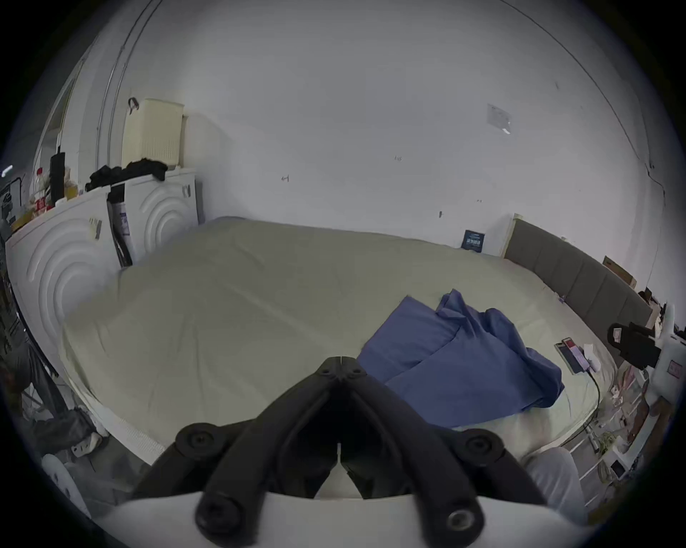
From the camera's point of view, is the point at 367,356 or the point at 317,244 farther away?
the point at 317,244
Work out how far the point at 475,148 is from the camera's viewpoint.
939 millimeters
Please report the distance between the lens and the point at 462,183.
1056 millimeters
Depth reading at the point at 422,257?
868 millimeters
